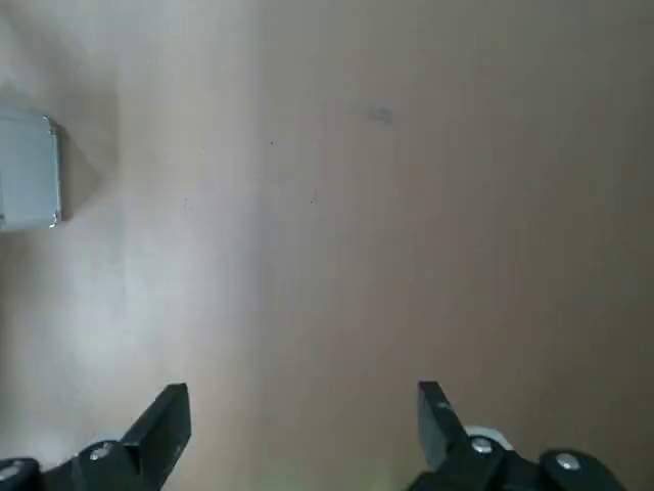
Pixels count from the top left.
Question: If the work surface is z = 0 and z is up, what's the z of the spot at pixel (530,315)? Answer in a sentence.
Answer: It's 0.0 cm up.

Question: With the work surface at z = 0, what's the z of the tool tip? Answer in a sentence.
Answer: The drop is 44.6 cm.

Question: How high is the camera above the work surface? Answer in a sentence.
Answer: The camera is at 58.9 cm.

